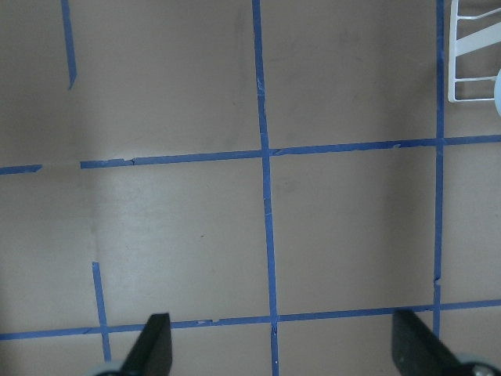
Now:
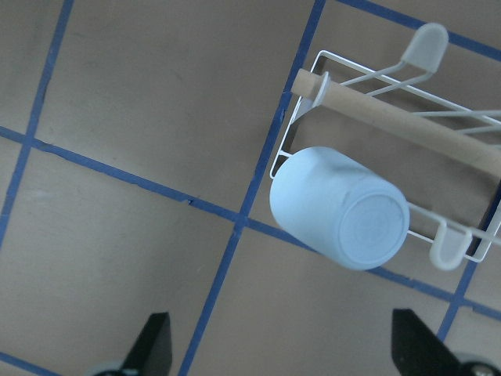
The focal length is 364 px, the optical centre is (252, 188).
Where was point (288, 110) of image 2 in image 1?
[445, 49]
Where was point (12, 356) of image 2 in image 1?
[309, 313]
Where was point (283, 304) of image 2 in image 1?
[490, 188]
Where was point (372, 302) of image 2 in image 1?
out of view
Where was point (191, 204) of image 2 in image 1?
[400, 146]
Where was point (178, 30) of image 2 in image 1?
[346, 26]
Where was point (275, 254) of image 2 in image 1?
[472, 155]
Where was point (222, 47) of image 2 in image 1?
[382, 24]
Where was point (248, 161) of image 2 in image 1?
[430, 98]
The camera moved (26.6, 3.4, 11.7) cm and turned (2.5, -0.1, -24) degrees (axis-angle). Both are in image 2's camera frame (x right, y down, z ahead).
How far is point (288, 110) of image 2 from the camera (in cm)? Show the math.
In image 1: (445, 49)
Lens distortion: small
Without the rotation = (445, 49) rotated by (-2.5, 0.1, 24) degrees = (480, 155)
Shift in x = 480 - 288 = 192 px
Pixels from centre = 480 - 252 = 228 px
Depth = (focal length × move right - pixels from centre × move ahead) / shift = (364 × 26.6 - 228 × 11.7) / 192 = (9682.4 - 2667.6) / 192 = 7014.8 / 192 = 36.5 cm
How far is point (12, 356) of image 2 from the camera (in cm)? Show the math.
In image 1: (309, 313)
Lens distortion: small
Without the rotation = (309, 313) rotated by (-2.5, 0.1, 24) degrees = (251, 343)
Shift in x = 251 - 12 = 239 px
Pixels from centre = 251 - 252 = -1 px
Depth = (focal length × move right - pixels from centre × move ahead) / shift = (364 × 26.6 - (-1) × 11.7) / 239 = (9682.4 - (-11.7)) / 239 = 9694.1 / 239 = 40.6 cm
